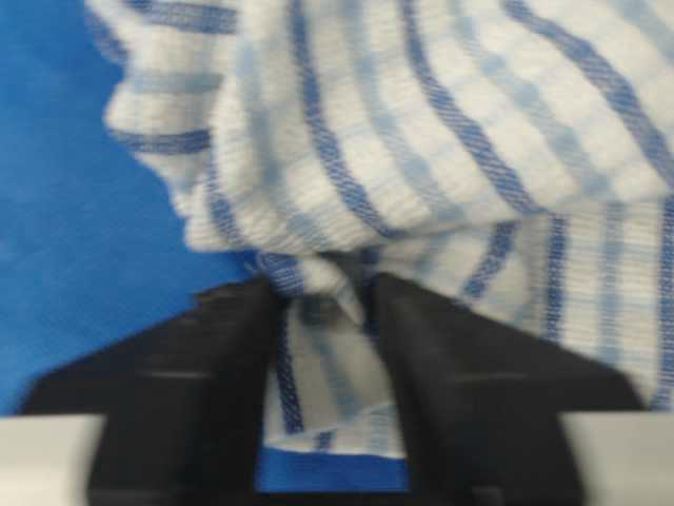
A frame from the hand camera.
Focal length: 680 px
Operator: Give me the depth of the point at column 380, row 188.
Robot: ~6.4 inches
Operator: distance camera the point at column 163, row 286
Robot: ~6.8 inches
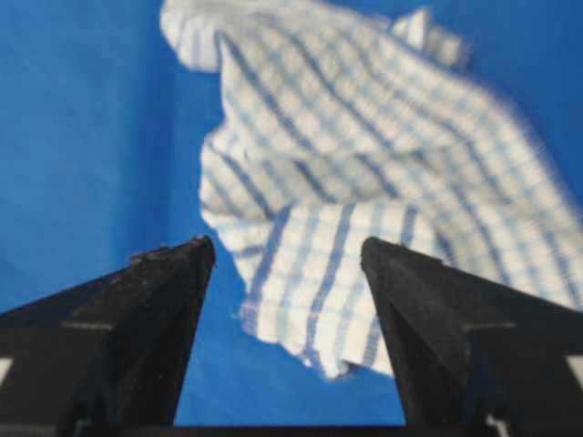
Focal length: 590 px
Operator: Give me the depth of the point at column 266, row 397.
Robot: ~11.1 inches
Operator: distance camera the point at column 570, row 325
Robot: ~3.3 inches
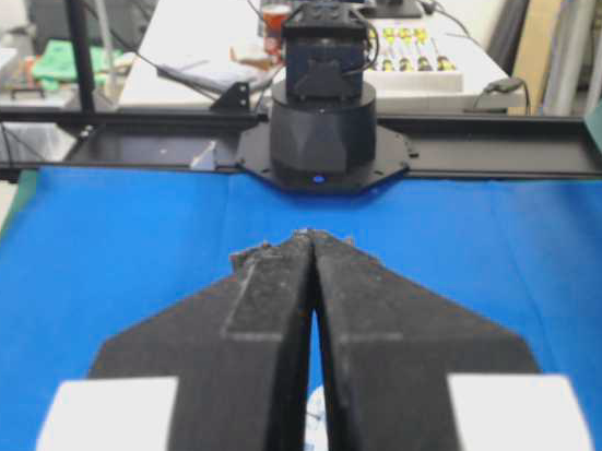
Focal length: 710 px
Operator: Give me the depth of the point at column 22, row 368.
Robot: ~20.7 inches
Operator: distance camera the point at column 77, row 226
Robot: ~27.0 inches
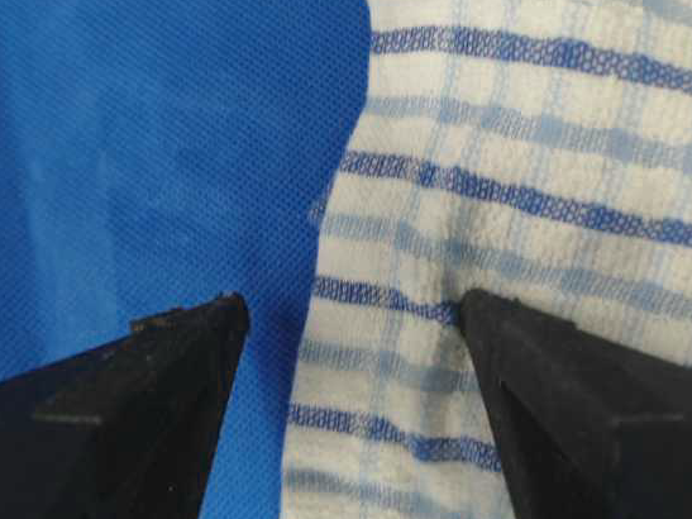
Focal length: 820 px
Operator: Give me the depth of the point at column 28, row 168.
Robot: ~7.2 inches
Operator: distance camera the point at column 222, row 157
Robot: ~6.8 inches
